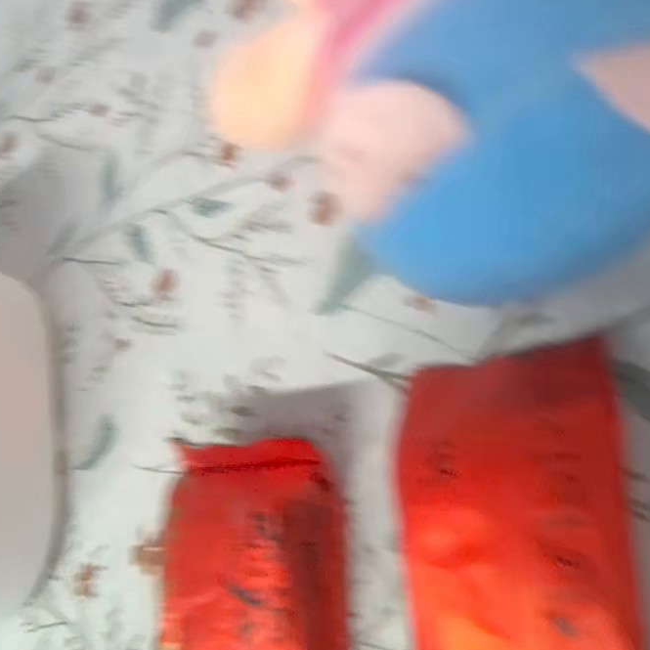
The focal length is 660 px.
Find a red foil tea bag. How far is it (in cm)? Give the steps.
Position in the image: (512, 479)
Edge pixels: (413, 608), (636, 578)
Size in pixels = √((636 - 413)² + (608 - 578)²) = 225 px
True size ≈ 5.2 cm
Depth = focal length × true size / size in pixels = 660 × 5.2 / 225 = 15.3 cm
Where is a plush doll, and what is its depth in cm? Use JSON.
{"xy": [512, 68], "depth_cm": 11.3}
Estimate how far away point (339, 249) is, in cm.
21.3
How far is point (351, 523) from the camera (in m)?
0.192
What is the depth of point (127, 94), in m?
0.299
